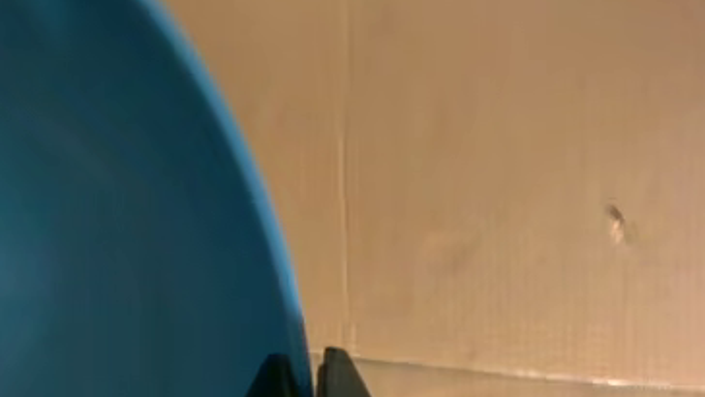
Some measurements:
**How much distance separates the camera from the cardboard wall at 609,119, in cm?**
44.0cm

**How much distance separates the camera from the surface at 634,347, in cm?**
44.9cm

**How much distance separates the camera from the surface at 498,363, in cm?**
47.4cm

